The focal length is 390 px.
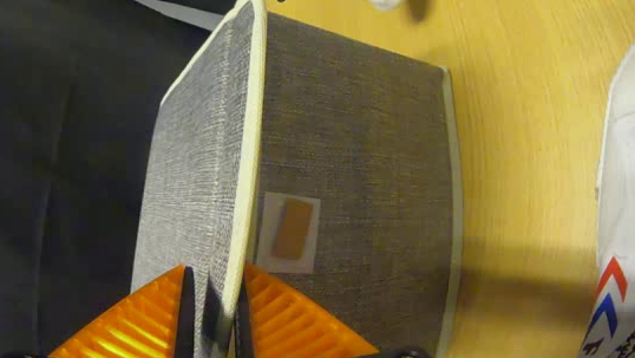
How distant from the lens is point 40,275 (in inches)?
30.68

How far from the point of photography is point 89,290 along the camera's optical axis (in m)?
0.849

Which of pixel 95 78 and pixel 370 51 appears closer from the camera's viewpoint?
pixel 370 51

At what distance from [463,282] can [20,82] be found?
3.532ft

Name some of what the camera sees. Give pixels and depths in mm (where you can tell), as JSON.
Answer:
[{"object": "lid", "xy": [202, 142]}, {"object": "grey box", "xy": [361, 189], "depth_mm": 199}, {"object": "wooden table", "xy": [556, 12]}]

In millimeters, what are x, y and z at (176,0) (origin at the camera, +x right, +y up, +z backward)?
(-383, 578, -933)

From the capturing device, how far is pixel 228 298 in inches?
4.77

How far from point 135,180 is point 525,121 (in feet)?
3.067

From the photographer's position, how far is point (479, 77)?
0.868ft

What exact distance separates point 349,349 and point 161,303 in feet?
0.196

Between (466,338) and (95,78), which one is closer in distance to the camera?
(466,338)

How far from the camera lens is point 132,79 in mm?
933

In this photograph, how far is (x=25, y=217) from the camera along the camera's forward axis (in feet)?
2.523

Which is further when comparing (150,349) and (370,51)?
(370,51)

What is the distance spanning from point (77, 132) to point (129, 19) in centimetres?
41.0

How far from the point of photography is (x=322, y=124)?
0.190m

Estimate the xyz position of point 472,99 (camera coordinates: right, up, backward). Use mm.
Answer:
(119, 60, -270)

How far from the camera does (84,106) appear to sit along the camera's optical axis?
0.867 metres
